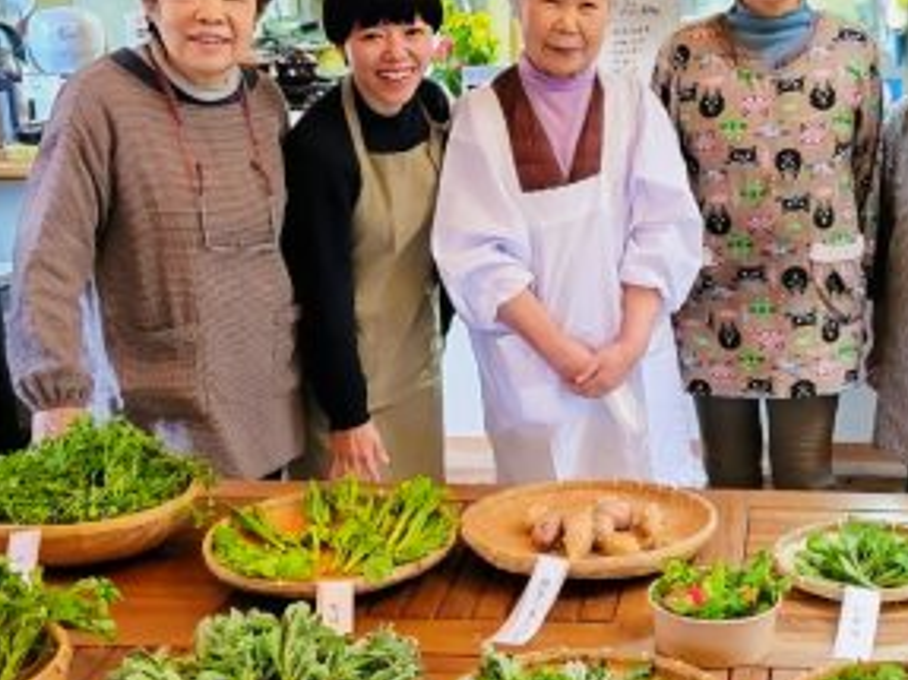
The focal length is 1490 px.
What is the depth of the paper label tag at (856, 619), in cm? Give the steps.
Opposite edges: (862, 587), (850, 661)
Actual size ≈ 8.5 cm
Apparent size = sqrt((862 - 850)^2 + (661 - 587)^2) = 75 px
Distance from the camera = focal length * actual size / apparent size = 1490 * 8.5 / 75 = 168.9 cm
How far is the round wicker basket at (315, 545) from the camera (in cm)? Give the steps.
Opposite edges: (200, 548), (460, 535)
Actual size ≈ 31.7 cm
Apparent size = sqrt((460 - 200)^2 + (548 - 535)^2) = 260 px
Distance from the camera = focal length * actual size / apparent size = 1490 * 31.7 / 260 = 181.7 cm
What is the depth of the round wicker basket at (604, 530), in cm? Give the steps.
Opposite edges: (460, 529), (717, 529)
Actual size ≈ 33.8 cm
Apparent size = 717 - 460 = 257 px
Distance from the camera = focal length * actual size / apparent size = 1490 * 33.8 / 257 = 196.0 cm
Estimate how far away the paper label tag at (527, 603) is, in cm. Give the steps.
Opposite edges: (560, 555), (508, 649)
Actual size ≈ 12.6 cm
Apparent size = sqrt((560 - 508)^2 + (649 - 555)^2) = 107 px
Distance from the camera = focal length * actual size / apparent size = 1490 * 12.6 / 107 = 175.5 cm
